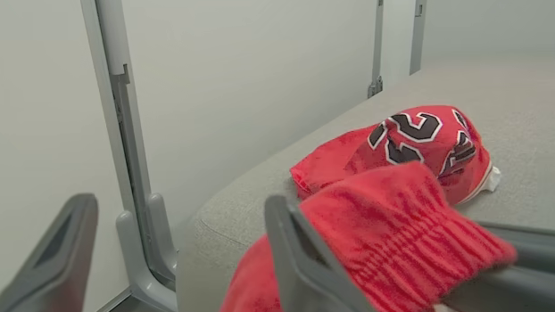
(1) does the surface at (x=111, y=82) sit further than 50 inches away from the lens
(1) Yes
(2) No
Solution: 2
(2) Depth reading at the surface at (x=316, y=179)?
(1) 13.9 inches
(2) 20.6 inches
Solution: 2
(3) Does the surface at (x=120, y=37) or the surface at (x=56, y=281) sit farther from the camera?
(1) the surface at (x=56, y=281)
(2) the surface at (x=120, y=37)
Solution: 2
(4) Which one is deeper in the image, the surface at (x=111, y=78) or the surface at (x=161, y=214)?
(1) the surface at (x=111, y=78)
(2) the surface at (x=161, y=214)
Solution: 2
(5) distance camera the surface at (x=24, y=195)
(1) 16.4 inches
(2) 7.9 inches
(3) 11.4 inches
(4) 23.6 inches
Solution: 4
